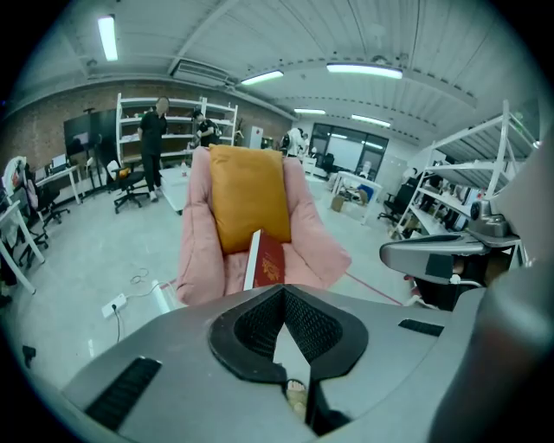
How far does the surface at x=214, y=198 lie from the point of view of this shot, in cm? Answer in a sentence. The estimated depth of the surface at x=214, y=198 from the camera is 53.3 centimeters.
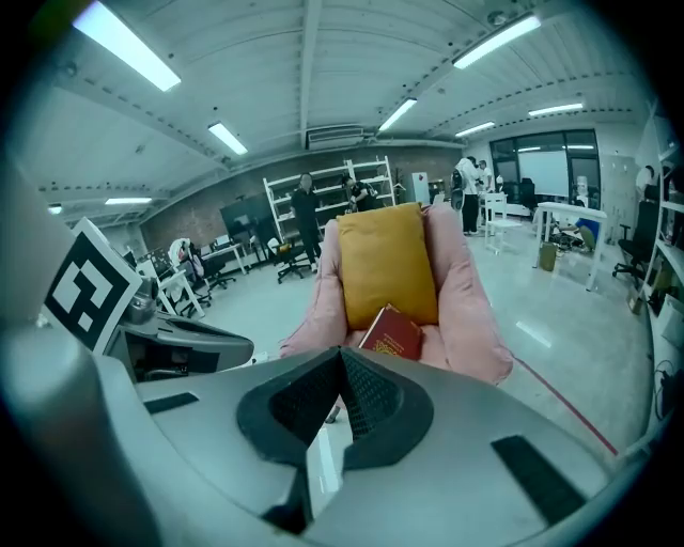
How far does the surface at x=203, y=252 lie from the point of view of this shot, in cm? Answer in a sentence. The estimated depth of the surface at x=203, y=252 from the camera is 357.1 centimeters.
